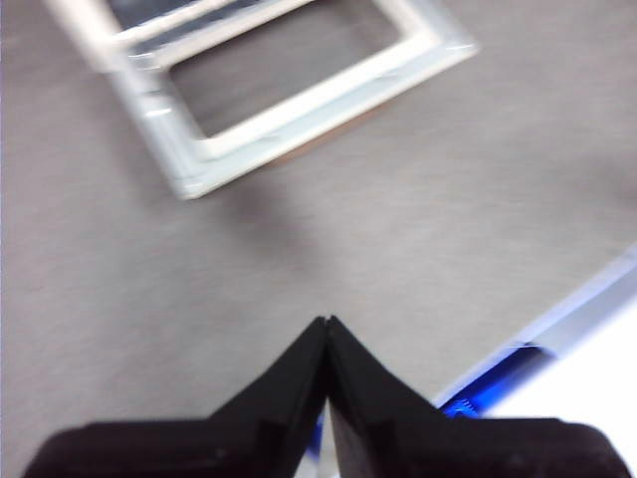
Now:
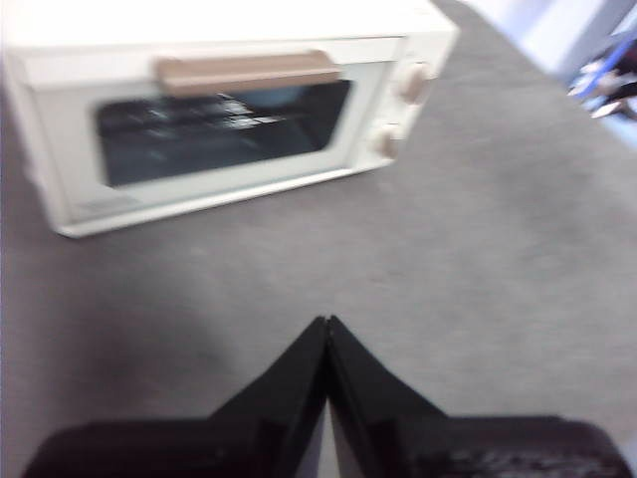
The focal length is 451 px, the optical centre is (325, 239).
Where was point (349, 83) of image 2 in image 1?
out of view
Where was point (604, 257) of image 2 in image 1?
out of view
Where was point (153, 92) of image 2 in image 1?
out of view
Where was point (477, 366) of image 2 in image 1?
[544, 136]
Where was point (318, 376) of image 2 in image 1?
on the gripper
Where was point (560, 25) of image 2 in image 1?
out of view
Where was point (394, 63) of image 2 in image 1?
out of view
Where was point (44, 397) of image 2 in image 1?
[141, 208]
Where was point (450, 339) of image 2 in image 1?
[513, 112]
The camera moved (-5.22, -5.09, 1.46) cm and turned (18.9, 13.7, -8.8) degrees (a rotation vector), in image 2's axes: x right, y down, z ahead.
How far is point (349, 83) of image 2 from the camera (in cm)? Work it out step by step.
Match in image 1: out of view, so can't triangulate
Depth by eye ≈ 40.8 cm
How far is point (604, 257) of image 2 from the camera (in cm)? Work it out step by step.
Match in image 1: out of view, so can't triangulate
Depth by eye ≈ 60.7 cm
